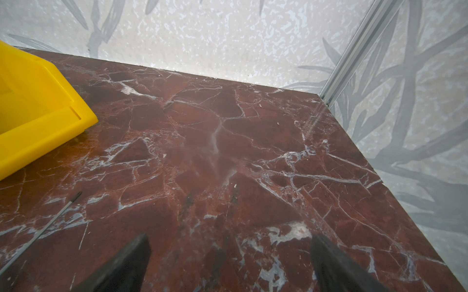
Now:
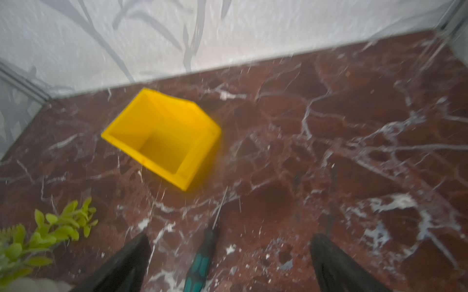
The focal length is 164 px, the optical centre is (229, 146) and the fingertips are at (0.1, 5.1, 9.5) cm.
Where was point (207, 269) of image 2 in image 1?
out of view
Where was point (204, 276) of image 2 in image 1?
out of view
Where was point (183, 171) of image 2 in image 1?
out of view
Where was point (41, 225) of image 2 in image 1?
out of view
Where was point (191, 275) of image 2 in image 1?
out of view
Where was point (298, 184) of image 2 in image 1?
[190, 205]
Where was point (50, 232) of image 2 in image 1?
out of view
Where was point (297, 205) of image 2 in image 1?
[181, 236]
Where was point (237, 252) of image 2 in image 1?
out of view
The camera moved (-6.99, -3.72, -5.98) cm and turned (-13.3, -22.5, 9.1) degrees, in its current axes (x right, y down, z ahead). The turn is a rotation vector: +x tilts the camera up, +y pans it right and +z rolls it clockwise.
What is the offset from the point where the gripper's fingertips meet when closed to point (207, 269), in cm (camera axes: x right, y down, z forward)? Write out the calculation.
In image 1: out of view, so can't triangulate
Estimated depth ≈ 22.3 cm
Right of the camera ≈ -3.0 cm
Down from the camera ≈ 15.6 cm
Offset = (right, down, depth) - fingertips = (-3.0, 15.6, 22.3) - (0.1, 5.1, 9.5) = (-3.1, 10.5, 12.8) cm
Is that point where the fingertips would close? no
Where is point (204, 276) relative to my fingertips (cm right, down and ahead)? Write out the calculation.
In image 1: out of view, so can't triangulate
Estimated depth ≈ 21.4 cm
Right of the camera ≈ -3.3 cm
Down from the camera ≈ 15.7 cm
Offset = (right, down, depth) - fingertips = (-3.3, 15.7, 21.4) - (0.1, 5.1, 9.5) = (-3.4, 10.6, 11.9) cm
Is that point where the fingertips would close? no
